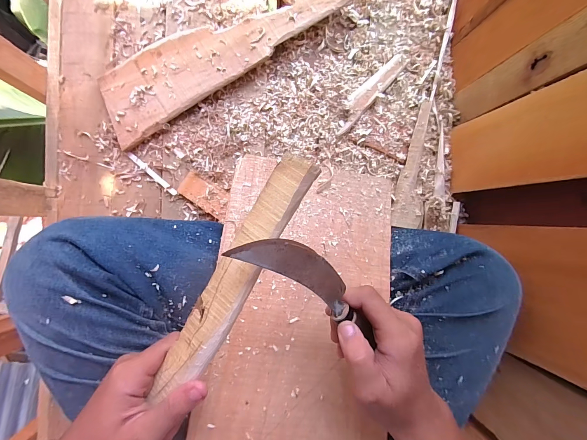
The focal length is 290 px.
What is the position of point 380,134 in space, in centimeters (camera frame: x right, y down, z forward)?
(15.2, -15.2, 51.1)

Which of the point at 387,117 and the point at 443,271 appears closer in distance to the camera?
the point at 443,271

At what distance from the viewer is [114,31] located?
47.3cm

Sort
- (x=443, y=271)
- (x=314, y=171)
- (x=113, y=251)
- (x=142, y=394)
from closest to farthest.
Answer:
(x=314, y=171), (x=142, y=394), (x=113, y=251), (x=443, y=271)

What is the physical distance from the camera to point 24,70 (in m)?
0.422

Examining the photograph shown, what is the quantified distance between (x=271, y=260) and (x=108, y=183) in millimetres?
441

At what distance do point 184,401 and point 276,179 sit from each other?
174 millimetres

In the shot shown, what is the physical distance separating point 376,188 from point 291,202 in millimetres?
224

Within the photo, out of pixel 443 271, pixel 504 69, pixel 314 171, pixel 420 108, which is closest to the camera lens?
pixel 314 171

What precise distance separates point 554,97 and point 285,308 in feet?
1.273

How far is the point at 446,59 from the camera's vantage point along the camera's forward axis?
20.73 inches

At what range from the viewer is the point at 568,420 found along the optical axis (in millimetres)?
344

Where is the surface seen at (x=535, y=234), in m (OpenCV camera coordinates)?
(0.306, 0.018, 0.381)

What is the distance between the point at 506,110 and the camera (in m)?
0.407

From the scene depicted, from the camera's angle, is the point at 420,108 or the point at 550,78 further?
the point at 420,108

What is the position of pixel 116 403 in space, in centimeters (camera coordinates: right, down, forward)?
(-12.6, 13.1, 20.5)

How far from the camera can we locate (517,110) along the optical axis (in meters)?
0.385

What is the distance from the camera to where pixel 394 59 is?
1.657 ft

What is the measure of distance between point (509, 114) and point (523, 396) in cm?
37.4

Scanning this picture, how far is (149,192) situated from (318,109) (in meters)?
0.329

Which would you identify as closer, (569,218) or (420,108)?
(569,218)

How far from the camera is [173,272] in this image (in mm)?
290

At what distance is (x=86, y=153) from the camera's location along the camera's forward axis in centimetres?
47.2
